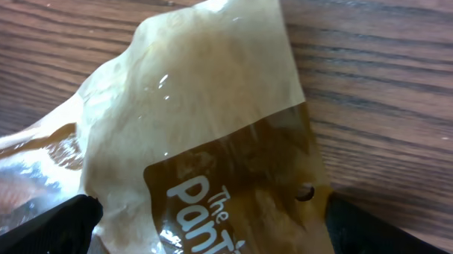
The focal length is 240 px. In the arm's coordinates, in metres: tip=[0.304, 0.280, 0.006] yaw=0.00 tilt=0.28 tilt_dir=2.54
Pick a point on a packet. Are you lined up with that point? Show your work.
Packet: at (193, 144)
Spot straight below the gripper: (211, 208)
Offset right in the picture ≈ -0.009 m
Offset up in the picture ≈ 0.025 m
Picture right, in the arm's axes = (cos(yaw), sin(yaw)) = (cos(0.00), sin(0.00)) = (1.000, 0.000)
Picture up, in the arm's axes = (-sin(yaw), cos(yaw)) = (0.000, 1.000)
Move = offset right · picture right + offset up · picture up = -0.009 · (1.000, 0.000) + 0.025 · (0.000, 1.000) = (-0.009, 0.025) m
Goal = tip + move = (0.304, 0.280) + (-0.009, 0.025) = (0.295, 0.305) m
Distance to move = √((-0.009)² + 0.025²) = 0.027 m
Lined up (within 0.02 m)? 0.027 ≥ 0.02, so no
